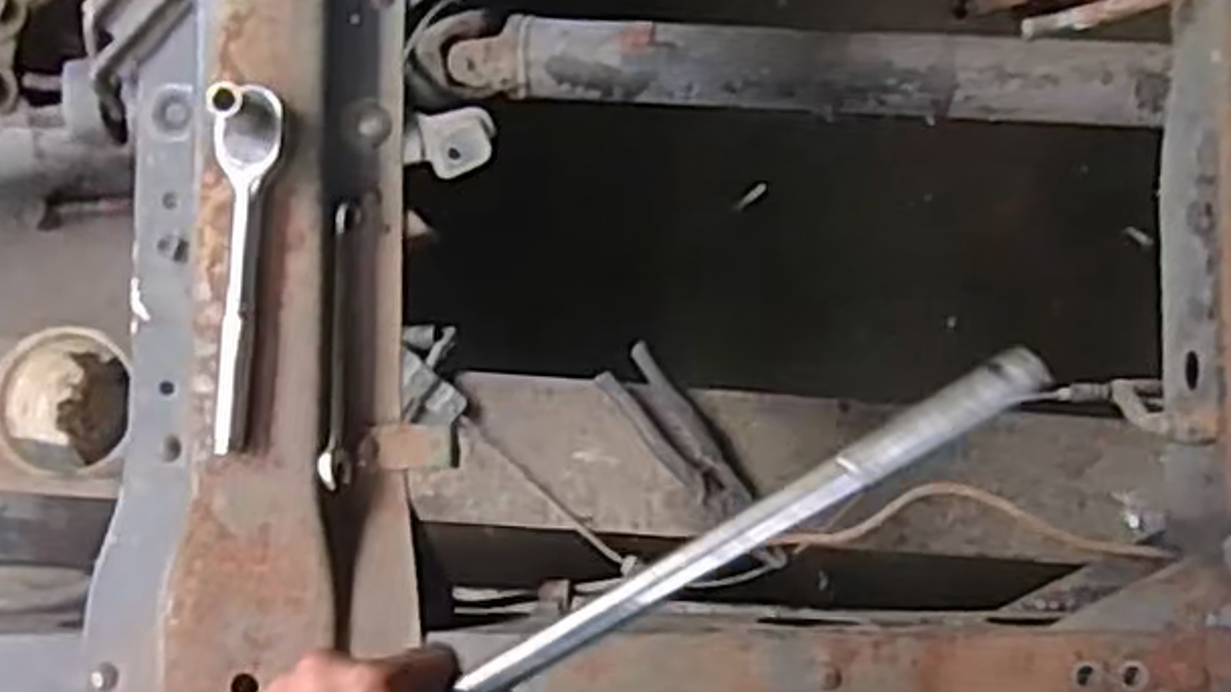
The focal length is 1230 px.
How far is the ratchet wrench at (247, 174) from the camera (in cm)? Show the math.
Opposite edges: (232, 81), (239, 451)
Physical size across the line of sight ≈ 19.0 cm
Apparent size = √((239 − 232)² + (451 − 81)²) = 370 px
Depth = focal length × physical size ÷ apparent size = 1230 × 19.0 ÷ 370 = 63.2 cm
